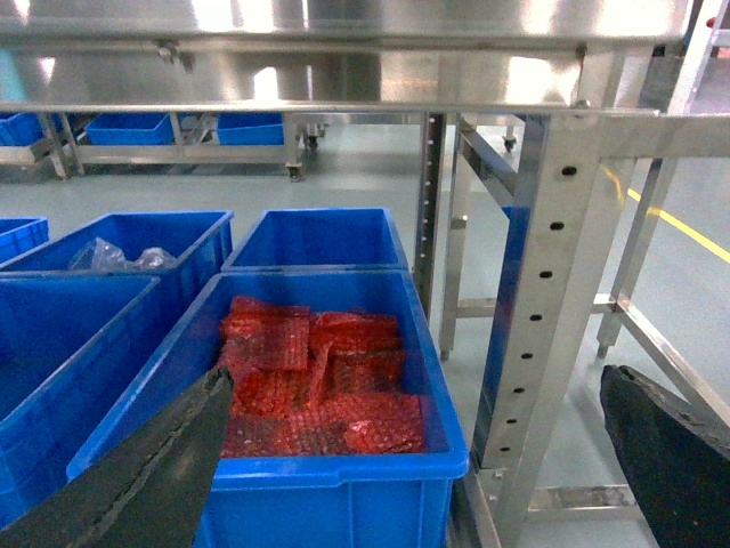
In camera coordinates, the point at (178, 498) has a depth of 7.8 centimeters.
The range from the camera to the point at (543, 384) is 53.2 centimeters.
The camera's distance to the point at (529, 362) comes out to 48.5 centimeters.
Between the point at (178, 301) and the point at (38, 473), the more distant from the lens is the point at (178, 301).
Measured point to point, the point at (178, 301) and the point at (38, 473) are 42.8 centimeters apart.
The picture puts the point at (212, 343) at a depth of 73.0 centimeters.
